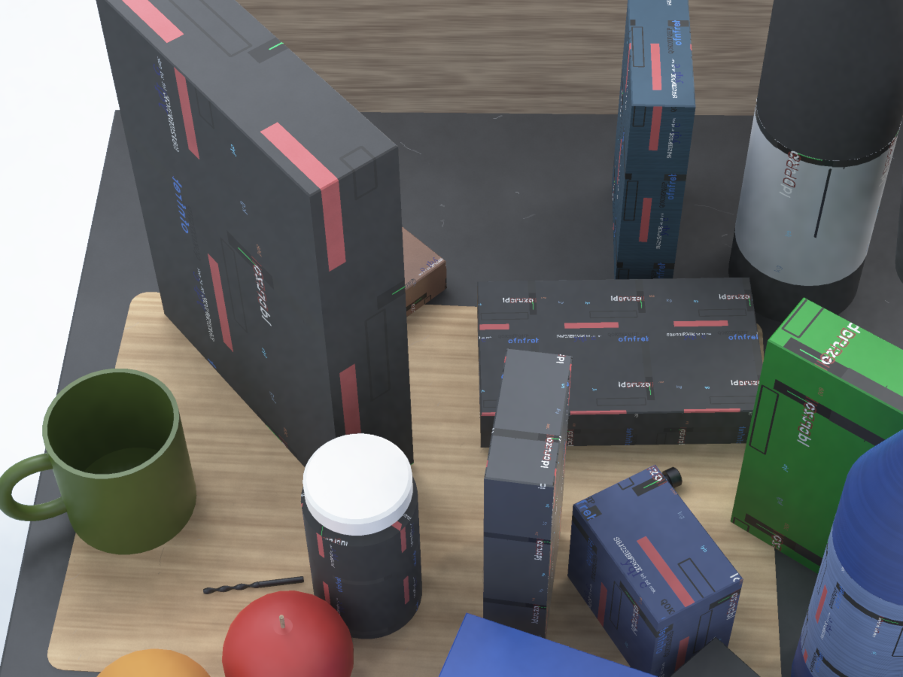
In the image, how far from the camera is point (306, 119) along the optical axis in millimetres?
895

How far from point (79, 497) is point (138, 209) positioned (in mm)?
287

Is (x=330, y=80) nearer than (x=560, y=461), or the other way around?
(x=560, y=461)

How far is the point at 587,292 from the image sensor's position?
1.142m

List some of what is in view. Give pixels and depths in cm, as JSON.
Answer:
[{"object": "mug", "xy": [107, 442], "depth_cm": 109.6}]

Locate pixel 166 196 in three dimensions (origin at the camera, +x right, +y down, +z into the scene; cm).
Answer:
(-16.9, -8.4, 104.4)

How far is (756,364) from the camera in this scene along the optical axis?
110.3 centimetres

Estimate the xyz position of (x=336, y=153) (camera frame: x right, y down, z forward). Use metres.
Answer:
(-0.057, -0.093, 0.879)

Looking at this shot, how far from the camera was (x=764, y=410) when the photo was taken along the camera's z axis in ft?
3.198

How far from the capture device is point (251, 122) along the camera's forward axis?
894 mm

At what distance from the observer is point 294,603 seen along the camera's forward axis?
38.01 inches

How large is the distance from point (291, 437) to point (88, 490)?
13.8cm

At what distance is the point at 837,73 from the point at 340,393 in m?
0.335

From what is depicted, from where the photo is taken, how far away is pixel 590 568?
100.5 centimetres

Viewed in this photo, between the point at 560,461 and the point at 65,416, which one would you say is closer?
the point at 560,461

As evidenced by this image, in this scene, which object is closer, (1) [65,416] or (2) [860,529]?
(2) [860,529]

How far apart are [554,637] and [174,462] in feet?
0.801

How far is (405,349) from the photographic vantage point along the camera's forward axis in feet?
3.310
